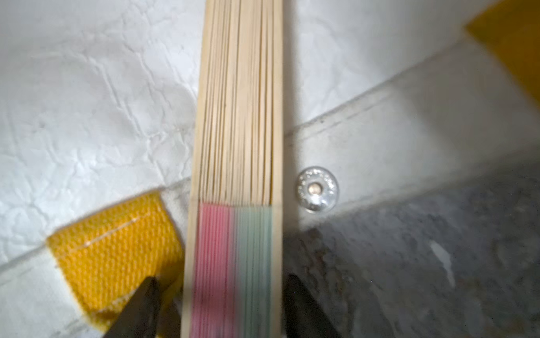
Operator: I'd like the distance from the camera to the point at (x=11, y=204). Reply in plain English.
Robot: The camera is 93 mm from the point at (x=11, y=204).
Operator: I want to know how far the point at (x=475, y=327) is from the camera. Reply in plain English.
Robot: Somewhere near 104 mm.
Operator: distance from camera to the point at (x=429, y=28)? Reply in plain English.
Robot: Estimated at 94 mm.
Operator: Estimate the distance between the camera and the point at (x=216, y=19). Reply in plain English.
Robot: Approximately 86 mm.
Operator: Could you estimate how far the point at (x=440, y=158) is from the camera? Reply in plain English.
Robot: It's about 98 mm away.
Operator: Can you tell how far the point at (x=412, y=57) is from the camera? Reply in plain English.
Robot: Estimated at 95 mm.
